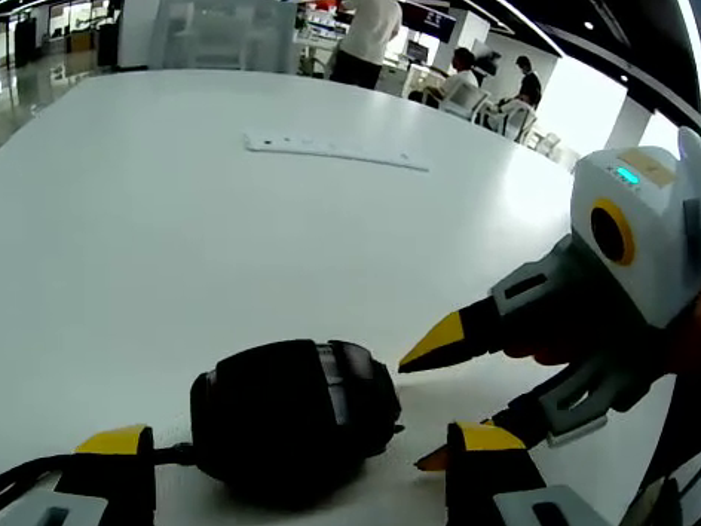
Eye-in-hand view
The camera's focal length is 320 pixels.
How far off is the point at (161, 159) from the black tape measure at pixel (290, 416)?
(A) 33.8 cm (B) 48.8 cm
A
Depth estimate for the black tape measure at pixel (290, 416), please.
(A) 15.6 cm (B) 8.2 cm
B
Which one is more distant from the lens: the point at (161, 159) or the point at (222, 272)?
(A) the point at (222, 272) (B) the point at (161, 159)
B
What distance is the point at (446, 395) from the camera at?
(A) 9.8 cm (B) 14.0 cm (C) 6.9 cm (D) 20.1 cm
D
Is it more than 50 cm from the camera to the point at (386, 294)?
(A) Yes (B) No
B
